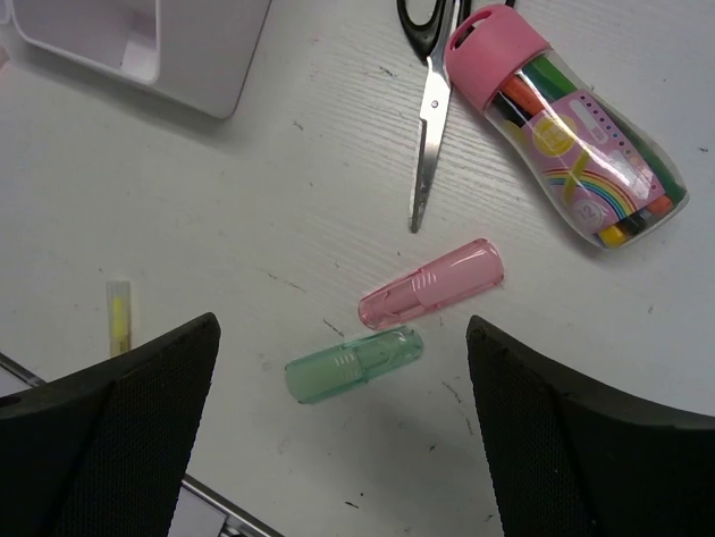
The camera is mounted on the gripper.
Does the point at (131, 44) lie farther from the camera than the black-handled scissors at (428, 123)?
Yes

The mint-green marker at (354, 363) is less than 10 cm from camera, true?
No

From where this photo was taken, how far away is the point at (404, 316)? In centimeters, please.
Around 25.7 cm

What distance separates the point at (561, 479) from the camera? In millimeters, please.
Around 79 mm

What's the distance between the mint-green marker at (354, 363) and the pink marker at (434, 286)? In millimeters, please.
Around 65 mm

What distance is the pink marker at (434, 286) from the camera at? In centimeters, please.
Around 24.8 cm

